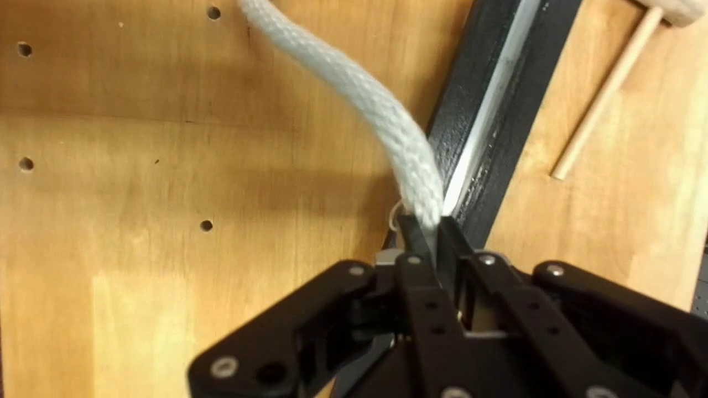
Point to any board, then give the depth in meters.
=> column 522, row 99, 0.274m
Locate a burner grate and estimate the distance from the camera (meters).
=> I can't spot any burner grate.
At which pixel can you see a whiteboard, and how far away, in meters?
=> I can't tell, because I don't see any whiteboard.
